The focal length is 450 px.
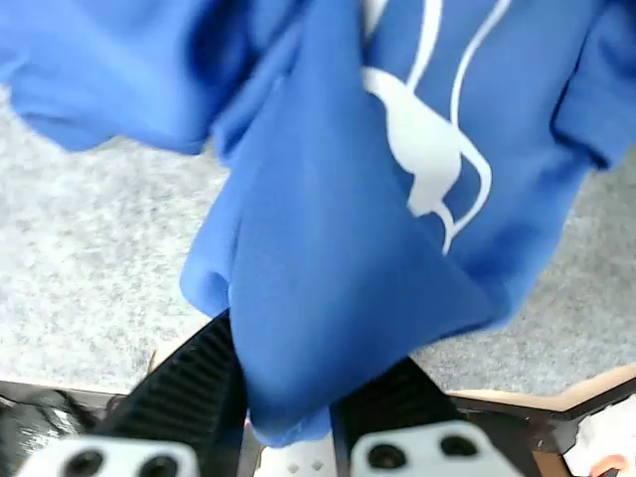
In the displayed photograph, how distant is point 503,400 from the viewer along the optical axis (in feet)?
0.916

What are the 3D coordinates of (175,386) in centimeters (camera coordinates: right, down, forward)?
(-2.7, 3.1, 9.2)

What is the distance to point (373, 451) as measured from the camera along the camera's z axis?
74 mm

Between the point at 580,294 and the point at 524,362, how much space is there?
0.053 m

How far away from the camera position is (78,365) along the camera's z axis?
240 mm

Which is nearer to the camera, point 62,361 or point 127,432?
point 127,432

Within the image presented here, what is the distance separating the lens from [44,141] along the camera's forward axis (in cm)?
16.5

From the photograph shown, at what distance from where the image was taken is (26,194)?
17.8cm

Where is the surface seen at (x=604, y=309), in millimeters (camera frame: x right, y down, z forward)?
(156, 41, 238)

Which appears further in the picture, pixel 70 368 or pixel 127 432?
pixel 70 368

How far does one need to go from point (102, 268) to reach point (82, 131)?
0.225 ft

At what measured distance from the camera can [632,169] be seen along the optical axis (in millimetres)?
193

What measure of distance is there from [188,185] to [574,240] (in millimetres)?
177

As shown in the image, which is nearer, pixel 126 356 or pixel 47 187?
pixel 47 187

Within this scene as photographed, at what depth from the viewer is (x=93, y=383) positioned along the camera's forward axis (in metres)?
0.248

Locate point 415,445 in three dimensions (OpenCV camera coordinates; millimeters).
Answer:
(18, 35, 74)

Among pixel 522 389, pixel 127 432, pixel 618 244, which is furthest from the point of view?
pixel 522 389

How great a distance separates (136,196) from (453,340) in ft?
0.578

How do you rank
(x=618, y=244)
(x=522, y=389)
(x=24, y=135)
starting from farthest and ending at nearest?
(x=522, y=389) → (x=618, y=244) → (x=24, y=135)

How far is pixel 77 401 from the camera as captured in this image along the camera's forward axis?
25.5 centimetres

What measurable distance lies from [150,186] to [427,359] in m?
0.173

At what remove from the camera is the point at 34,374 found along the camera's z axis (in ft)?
0.798
